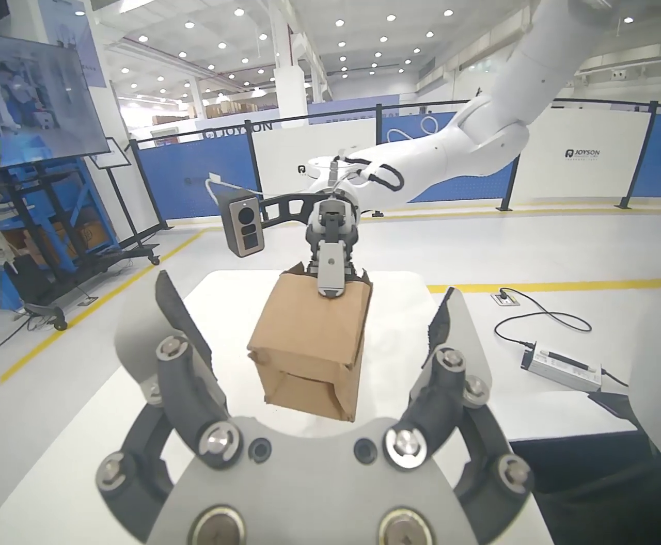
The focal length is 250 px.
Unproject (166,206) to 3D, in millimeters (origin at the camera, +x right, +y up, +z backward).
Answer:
(-2053, 980, -3328)

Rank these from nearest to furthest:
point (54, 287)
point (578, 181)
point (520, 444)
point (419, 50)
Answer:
point (520, 444)
point (54, 287)
point (578, 181)
point (419, 50)

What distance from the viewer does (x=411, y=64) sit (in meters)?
5.053

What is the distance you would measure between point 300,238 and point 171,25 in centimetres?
405.9

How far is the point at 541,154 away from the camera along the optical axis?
255.6 centimetres

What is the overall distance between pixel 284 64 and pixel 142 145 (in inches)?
101.35

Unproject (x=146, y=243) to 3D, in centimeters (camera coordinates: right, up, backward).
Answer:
(-207.6, 41.4, -296.9)

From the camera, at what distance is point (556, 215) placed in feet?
8.193

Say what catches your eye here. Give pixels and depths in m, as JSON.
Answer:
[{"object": "power brick", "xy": [561, 366], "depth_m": 0.942}]

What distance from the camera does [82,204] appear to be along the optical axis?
7.545 ft

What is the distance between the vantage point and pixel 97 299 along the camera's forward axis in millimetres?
1870

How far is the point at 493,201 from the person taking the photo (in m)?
2.929

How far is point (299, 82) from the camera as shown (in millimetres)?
3727

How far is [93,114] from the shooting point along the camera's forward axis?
6.262ft

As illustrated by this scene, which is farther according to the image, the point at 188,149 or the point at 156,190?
the point at 156,190

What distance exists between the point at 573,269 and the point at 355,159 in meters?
2.247

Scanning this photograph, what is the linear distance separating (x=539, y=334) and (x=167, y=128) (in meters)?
4.759

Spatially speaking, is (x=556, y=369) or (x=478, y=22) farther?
(x=478, y=22)
